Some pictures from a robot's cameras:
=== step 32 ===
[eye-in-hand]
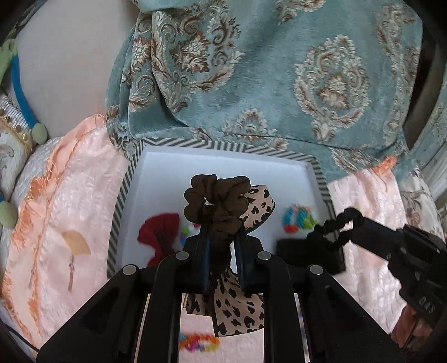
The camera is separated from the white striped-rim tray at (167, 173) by 272 millimetres.
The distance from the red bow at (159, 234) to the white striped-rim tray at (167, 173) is 108 millimetres.
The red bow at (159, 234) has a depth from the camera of 201 millimetres.
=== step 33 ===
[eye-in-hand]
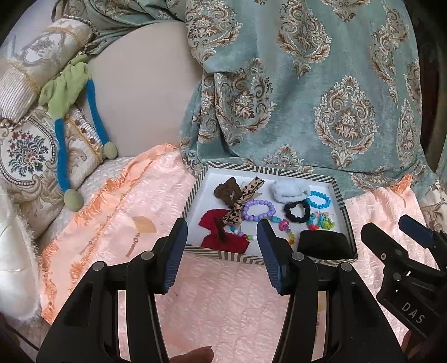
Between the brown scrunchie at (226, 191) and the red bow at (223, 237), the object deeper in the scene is the brown scrunchie.
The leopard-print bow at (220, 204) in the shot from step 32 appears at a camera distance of 116 millimetres.
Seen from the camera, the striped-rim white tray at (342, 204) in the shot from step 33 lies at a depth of 309 millimetres.
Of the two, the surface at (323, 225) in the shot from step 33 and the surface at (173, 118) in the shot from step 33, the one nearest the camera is the surface at (323, 225) in the shot from step 33.
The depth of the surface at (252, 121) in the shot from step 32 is 317 millimetres.
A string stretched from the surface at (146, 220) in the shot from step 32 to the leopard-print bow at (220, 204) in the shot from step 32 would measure 141 millimetres.
